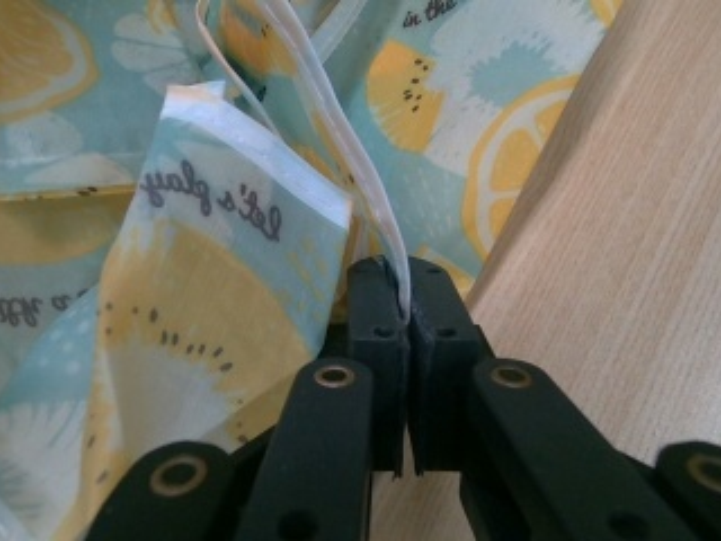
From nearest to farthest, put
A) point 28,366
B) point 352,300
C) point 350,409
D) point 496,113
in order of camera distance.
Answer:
point 350,409 < point 352,300 < point 28,366 < point 496,113

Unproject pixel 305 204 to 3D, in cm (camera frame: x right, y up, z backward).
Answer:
(-1.1, 1.4, -10.1)

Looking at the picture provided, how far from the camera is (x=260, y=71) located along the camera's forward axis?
0.425 ft

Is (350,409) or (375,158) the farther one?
(375,158)

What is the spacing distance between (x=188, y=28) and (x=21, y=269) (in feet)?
0.289

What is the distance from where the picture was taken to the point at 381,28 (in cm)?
15.3

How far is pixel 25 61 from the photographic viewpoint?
14.2cm

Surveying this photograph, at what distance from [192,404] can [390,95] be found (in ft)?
0.330

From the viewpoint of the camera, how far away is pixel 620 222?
136 mm

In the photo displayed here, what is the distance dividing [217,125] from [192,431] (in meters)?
0.062

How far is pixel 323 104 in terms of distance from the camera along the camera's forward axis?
0.362ft

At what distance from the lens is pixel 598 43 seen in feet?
0.478

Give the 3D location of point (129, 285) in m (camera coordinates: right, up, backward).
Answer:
(-0.046, -0.003, -0.096)

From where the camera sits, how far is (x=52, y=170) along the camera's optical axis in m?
0.135

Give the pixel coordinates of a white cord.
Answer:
[343,145]

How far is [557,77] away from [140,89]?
124 millimetres

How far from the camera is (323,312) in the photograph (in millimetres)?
97
